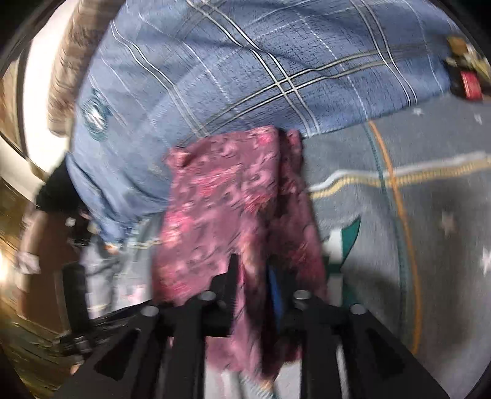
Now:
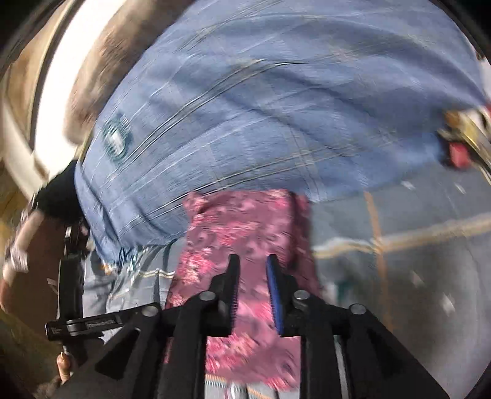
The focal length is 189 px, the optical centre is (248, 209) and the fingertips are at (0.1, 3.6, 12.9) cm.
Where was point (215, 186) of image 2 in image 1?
[197, 136]
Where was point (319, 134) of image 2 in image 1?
[299, 57]
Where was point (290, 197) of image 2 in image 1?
[273, 131]
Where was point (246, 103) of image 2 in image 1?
[213, 39]
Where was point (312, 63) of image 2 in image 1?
out of view
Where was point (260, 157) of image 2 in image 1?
[237, 94]
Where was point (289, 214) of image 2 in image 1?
[273, 148]
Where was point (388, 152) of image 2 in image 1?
[386, 72]
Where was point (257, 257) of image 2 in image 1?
[235, 202]
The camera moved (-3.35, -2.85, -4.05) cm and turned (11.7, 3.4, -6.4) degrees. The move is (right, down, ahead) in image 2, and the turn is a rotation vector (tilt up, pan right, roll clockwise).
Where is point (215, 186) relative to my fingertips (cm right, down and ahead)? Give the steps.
Match in image 1: (197, 136)
Lens distortion: too large to triangulate
Estimated depth ≈ 34.5 cm
Right of the camera = (x − centre x) × depth ÷ focal length = (215 − 248) × 34.5 ÷ 189 = -6.0 cm
Down from the camera = (y − centre y) × depth ÷ focal length = (186 − 209) × 34.5 ÷ 189 = -4.2 cm
Offset = (right, down, depth) − fingertips = (-6.0, -4.2, 34.5) − (0.1, 3.6, 12.9) = (-6.1, -7.8, 21.6) cm
If I closed now, would that point be between the fingertips? no
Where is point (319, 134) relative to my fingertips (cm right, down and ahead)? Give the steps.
Match in image 1: (299, 57)
Lens distortion: too large to triangulate
Estimated depth ≈ 24.0 cm
Right of the camera ≈ 10.1 cm
Down from the camera ≈ -10.6 cm
Offset = (right, down, depth) − fingertips = (10.1, -10.6, 24.0) − (0.1, 3.6, 12.9) = (10.0, -14.2, 11.1) cm
If I closed now, would that point be between the fingertips? no
